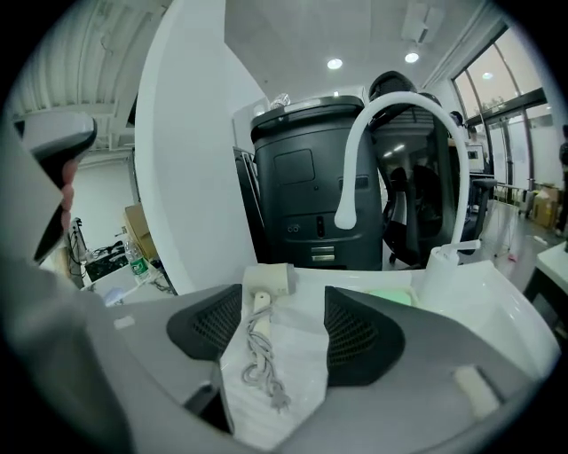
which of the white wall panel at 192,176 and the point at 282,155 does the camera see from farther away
point at 282,155
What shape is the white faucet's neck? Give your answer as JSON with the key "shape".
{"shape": "arched"}
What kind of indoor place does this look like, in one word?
Office
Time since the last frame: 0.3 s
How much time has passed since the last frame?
0.3 s
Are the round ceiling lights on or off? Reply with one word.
On
